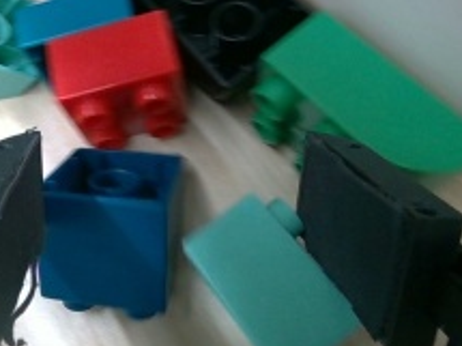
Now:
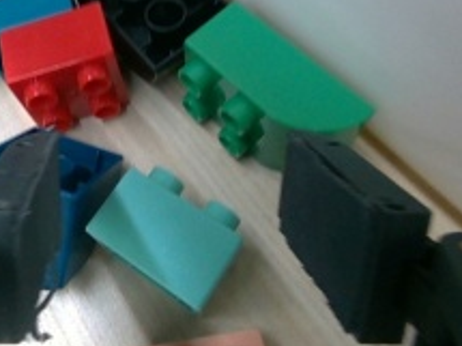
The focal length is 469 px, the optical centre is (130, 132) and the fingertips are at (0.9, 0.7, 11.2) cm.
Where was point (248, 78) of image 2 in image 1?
[336, 100]
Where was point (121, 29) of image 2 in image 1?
[184, 38]
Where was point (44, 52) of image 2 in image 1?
[99, 67]
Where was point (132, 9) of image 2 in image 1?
[195, 14]
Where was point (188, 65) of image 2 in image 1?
[264, 83]
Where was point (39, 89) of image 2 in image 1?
[95, 108]
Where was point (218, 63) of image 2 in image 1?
[301, 82]
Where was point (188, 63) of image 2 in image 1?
[264, 81]
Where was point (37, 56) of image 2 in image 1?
[92, 72]
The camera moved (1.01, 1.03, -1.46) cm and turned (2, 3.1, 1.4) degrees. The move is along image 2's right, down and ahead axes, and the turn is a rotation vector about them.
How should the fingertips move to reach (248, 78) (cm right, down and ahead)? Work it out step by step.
Match in image 1: (336, 100)
Lens distortion: small
With the camera's turn undone = (336, 100) rotated by (-2, -3.1, -1.4) degrees = (305, 112)
Parallax in x = 305 - 248 = 57 px
Pixels from centre = 305 - 130 = 175 px
Depth = (focal length * move right - pixels from centre * move ahead) / parallax = (469 * 1.01 - 175 * (-1.46)) / 57 = (473.69 - (-255.5)) / 57 = 729.19 / 57 = 12.8 cm
Right of the camera = (x - centre x) * depth / focal length = (248 - 130) * 12.8 / 469 = 3.2 cm
Down from the camera = (y - centre y) * depth / focal length = (78 - 132) * 12.8 / 469 = -1.5 cm
Offset = (right, down, depth) - fingertips = (3.2, -1.5, 12.8) - (0.9, 0.7, 11.2) = (2.3, -2.2, 1.6) cm
Between the fingers? no
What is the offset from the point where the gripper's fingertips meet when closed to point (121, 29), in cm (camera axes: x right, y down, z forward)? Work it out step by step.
Match in image 1: (184, 38)
Lens distortion: small
With the camera's turn undone = (184, 38) rotated by (-2, -3.1, -1.4) degrees = (156, 54)
Parallax in x = 156 - 121 = 35 px
Pixels from centre = 156 - 130 = 26 px
Depth = (focal length * move right - pixels from centre * move ahead) / parallax = (469 * 1.01 - 26 * (-1.46)) / 35 = (473.69 - (-37.96)) / 35 = 511.65 / 35 = 14.6 cm
Right of the camera = (x - centre x) * depth / focal length = (121 - 130) * 14.6 / 469 = -0.3 cm
Down from the camera = (y - centre y) * depth / focal length = (29 - 132) * 14.6 / 469 = -3.2 cm
Offset = (right, down, depth) - fingertips = (-0.3, -3.2, 14.6) - (0.9, 0.7, 11.2) = (-1.2, -3.9, 3.4) cm
Between the fingers? no
